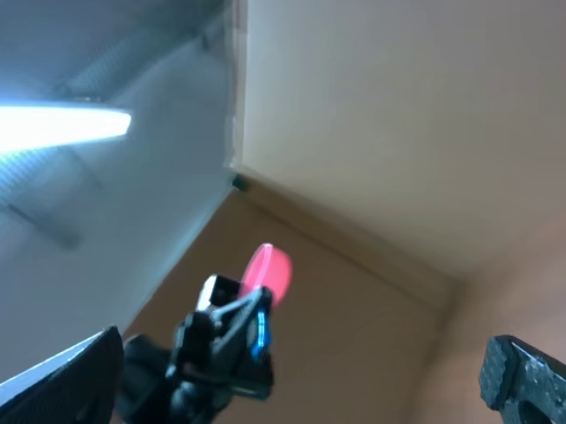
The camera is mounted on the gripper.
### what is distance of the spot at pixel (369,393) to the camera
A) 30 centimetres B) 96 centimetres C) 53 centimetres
B

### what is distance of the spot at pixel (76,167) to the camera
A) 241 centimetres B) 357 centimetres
A

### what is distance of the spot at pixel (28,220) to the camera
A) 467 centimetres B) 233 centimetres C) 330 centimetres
B

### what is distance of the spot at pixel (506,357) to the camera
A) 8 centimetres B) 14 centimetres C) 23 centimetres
A

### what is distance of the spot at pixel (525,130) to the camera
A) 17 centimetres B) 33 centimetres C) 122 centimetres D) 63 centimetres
D

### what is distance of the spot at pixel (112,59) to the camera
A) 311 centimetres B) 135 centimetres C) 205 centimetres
C

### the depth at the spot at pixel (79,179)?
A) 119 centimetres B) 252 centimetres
B

